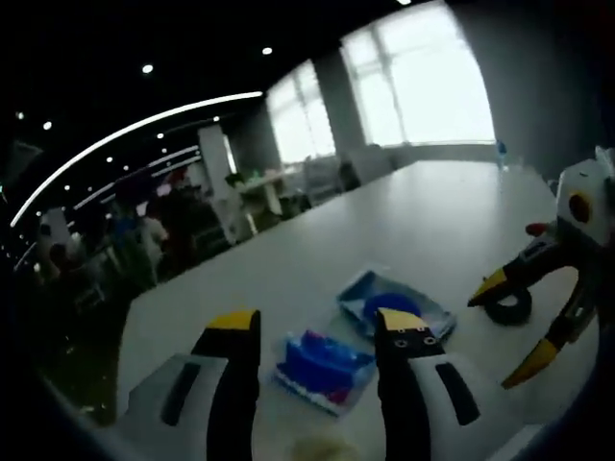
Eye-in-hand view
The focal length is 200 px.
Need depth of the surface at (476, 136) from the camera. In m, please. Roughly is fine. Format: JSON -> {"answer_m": 1.4}
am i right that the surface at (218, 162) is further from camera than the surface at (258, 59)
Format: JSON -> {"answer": true}
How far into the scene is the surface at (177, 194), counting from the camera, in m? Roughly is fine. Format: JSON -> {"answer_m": 1.8}
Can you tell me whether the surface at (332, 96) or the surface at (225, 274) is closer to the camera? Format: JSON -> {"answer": "surface at (225, 274)"}
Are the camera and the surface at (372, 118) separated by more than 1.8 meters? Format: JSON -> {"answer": true}
